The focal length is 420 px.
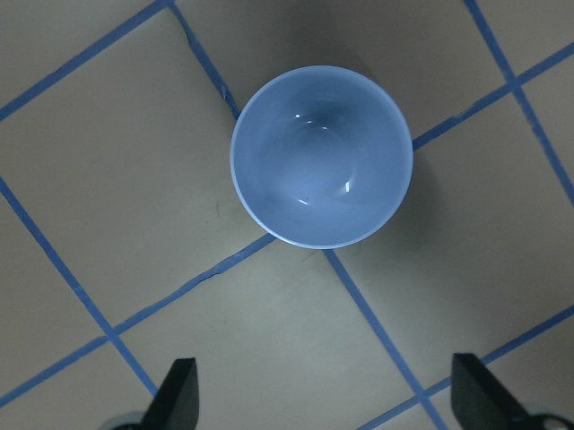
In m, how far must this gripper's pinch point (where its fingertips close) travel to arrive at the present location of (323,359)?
0.296

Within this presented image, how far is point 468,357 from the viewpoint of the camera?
0.455 ft

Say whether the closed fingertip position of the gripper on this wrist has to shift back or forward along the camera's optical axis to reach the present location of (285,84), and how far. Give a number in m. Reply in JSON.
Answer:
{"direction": "forward", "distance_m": 0.178}

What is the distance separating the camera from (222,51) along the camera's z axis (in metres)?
0.392

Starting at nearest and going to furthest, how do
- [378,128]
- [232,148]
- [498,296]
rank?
[232,148], [378,128], [498,296]

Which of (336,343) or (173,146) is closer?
(173,146)

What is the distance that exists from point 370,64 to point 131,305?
1.112 feet

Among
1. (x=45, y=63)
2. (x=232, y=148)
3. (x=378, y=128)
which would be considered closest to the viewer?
(x=232, y=148)

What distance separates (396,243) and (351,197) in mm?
74

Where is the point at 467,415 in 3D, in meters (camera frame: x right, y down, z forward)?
(0.057, 0.063, 0.132)

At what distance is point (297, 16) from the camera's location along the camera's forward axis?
1.273 feet

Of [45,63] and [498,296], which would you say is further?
[498,296]

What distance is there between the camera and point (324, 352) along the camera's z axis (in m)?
0.439

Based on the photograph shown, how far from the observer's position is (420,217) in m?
0.418

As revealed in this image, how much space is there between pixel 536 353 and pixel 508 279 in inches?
3.56

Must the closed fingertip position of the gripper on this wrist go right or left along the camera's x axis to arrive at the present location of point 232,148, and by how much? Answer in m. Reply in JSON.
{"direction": "left", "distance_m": 0.058}

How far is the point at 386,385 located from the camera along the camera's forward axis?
44.5 centimetres

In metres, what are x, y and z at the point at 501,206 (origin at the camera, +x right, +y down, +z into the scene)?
(0.213, -0.010, 0.417)

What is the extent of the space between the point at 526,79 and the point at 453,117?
0.256 feet

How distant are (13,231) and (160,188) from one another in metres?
0.157

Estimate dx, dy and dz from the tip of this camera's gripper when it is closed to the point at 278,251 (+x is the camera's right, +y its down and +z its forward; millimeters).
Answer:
(-23, -22, 261)

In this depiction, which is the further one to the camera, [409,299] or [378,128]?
[409,299]

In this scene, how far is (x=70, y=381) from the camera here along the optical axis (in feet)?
1.448

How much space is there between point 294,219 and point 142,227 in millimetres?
157

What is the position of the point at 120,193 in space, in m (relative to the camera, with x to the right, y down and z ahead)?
(-0.167, -0.023, 0.411)

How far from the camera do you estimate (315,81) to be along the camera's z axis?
0.344 m

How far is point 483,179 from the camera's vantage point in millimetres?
413
